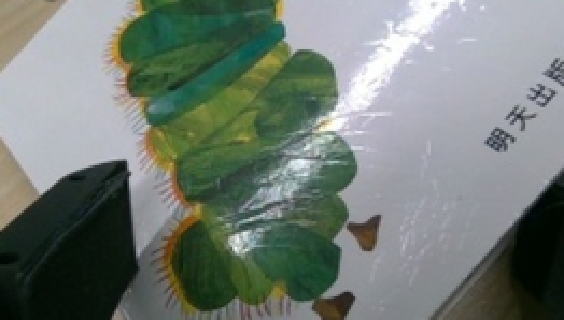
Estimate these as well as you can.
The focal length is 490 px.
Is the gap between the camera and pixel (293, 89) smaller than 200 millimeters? yes
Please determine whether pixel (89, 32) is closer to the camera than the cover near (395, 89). no
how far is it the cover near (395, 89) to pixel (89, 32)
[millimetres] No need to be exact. 82 millimeters
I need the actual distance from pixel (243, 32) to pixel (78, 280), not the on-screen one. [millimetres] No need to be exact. 58 millimeters
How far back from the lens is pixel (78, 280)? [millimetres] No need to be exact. 71 millimeters
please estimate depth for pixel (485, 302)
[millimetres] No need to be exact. 102 millimeters
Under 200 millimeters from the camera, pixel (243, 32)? yes
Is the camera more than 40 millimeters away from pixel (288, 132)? yes
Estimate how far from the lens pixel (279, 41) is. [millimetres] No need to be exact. 98 millimeters
